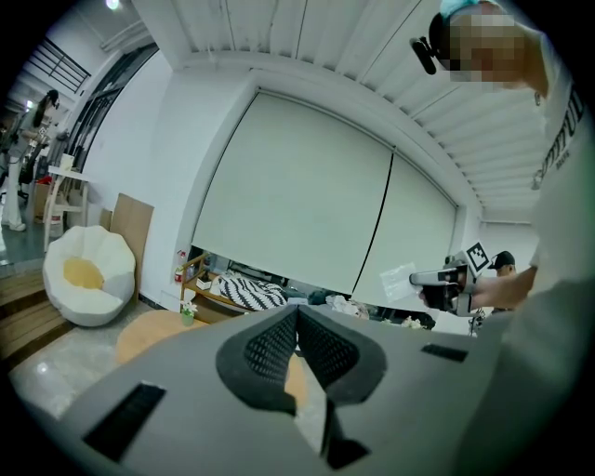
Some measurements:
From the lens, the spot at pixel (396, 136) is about 1.27 meters away.
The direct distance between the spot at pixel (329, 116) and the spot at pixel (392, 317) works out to 2.76 meters.
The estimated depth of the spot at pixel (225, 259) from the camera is 1.80 meters.
